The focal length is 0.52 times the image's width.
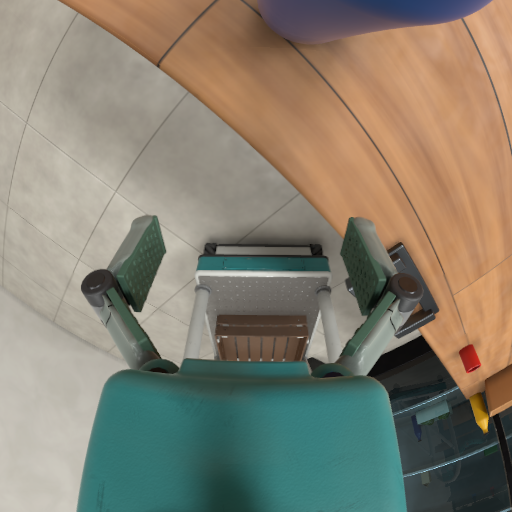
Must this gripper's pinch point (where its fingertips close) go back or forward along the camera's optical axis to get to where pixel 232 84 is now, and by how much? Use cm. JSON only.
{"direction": "forward", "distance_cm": 2.7}

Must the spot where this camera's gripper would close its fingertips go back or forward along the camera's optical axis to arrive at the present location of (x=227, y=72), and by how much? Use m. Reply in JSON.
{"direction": "forward", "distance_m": 0.021}

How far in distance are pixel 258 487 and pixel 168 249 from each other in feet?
4.376

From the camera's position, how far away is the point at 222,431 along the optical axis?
0.146 feet

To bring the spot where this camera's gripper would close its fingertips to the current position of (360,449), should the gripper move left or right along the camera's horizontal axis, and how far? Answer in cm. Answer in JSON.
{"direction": "right", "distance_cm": 2.3}

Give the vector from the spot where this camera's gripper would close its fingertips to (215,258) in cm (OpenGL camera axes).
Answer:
(-17.1, -2.2, -98.9)

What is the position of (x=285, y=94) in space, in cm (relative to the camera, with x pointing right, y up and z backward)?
(2.1, 11.7, -16.8)

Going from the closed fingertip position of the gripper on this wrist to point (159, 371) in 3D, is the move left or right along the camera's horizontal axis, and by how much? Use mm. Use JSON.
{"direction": "left", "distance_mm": 25}

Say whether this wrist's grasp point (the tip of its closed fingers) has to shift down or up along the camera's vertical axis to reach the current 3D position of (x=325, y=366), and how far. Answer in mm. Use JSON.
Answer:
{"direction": "down", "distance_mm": 43}

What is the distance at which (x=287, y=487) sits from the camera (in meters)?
0.036

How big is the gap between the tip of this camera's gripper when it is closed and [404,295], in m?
0.079

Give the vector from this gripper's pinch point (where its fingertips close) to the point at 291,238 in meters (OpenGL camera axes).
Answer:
(0.168, 0.070, -1.102)

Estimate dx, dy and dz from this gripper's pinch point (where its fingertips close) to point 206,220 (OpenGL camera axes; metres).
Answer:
(-0.221, 0.148, -1.040)

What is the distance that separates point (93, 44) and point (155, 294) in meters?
1.361

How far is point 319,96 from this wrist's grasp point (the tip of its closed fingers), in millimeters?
120

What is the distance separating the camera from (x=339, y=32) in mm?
74

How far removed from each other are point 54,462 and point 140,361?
96.44 inches

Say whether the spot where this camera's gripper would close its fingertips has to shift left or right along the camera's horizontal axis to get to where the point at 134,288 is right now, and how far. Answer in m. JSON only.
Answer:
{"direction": "left", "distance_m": 0.050}

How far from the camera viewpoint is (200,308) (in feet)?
3.354

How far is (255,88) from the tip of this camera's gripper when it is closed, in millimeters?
113
